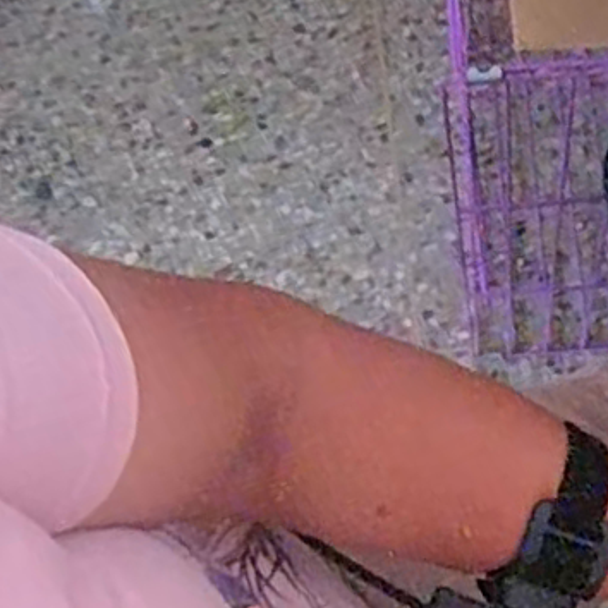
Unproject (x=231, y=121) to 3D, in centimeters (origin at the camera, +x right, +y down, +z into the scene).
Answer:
(-8.1, -21.4, 113.0)

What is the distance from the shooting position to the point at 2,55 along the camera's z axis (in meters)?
1.232

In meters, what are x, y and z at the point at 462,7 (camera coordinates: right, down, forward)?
(0.192, -0.359, 1.125)

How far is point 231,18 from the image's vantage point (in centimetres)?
117.6

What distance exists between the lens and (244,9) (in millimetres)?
1178

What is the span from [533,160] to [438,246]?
5.88 inches

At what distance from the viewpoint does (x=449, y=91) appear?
3.576 feet

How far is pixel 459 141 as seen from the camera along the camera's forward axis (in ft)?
3.510

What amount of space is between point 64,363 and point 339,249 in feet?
2.636

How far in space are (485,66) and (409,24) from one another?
0.113m

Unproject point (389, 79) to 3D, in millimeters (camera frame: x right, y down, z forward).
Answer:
(101, -265, 1113)

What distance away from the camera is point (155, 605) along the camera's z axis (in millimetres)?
270

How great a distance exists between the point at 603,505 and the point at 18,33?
1.079 m

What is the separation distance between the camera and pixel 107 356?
0.924 feet

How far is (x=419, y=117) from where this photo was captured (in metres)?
1.087

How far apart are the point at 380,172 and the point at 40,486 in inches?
33.90

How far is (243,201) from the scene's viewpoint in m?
1.101
